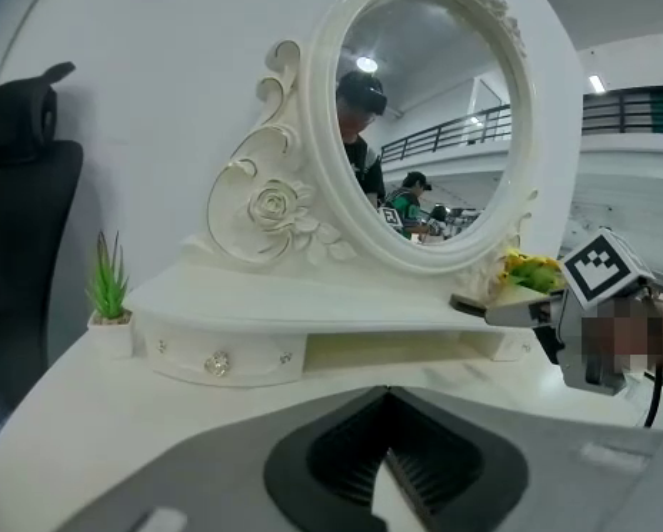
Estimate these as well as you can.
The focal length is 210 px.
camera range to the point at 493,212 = 39.5 cm
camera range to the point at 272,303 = 22.9 cm
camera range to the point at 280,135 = 26.2 cm
